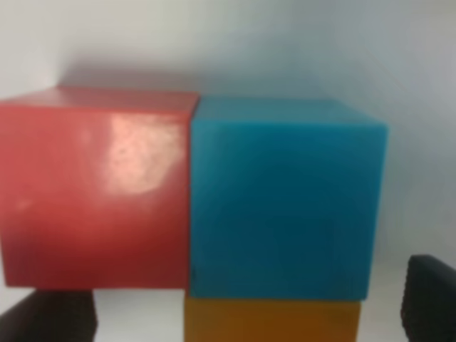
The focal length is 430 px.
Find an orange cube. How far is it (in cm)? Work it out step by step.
Position in the image: (271, 321)
Opposite edges: (184, 318), (359, 318)
Span in the image = 359 - 184 = 175 px
Real span ≈ 4.2 cm
Distance from the camera = focal length × real span / span in the image = 430 × 4.2 / 175 = 10.3 cm
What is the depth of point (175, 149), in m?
0.093
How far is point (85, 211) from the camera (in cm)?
9.6
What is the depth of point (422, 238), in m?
0.138
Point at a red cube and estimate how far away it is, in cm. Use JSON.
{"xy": [96, 188], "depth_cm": 9.5}
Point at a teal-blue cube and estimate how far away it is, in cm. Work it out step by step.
Position in the image: (281, 200)
Opposite edges: (191, 196), (378, 201)
Span in the image = √((378 - 191)² + (201 - 196)²) = 187 px
Real span ≈ 4.1 cm
Distance from the camera = focal length × real span / span in the image = 430 × 4.1 / 187 = 9.4 cm
